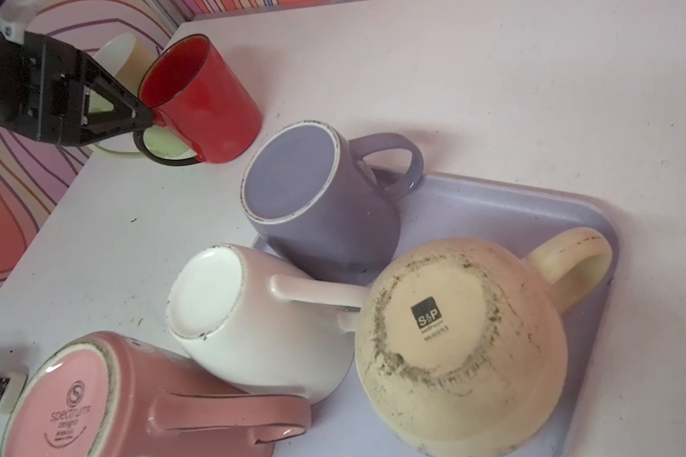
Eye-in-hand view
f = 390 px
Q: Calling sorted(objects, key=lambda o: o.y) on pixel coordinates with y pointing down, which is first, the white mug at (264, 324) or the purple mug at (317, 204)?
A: The purple mug.
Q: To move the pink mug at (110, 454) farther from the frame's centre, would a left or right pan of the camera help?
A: Right.
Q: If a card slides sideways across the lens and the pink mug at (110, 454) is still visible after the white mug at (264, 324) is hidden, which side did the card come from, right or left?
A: Right.
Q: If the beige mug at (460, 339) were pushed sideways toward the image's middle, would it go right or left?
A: Left.
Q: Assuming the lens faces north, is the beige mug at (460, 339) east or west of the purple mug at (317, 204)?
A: East.
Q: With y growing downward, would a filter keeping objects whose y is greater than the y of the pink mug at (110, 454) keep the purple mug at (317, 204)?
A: No.
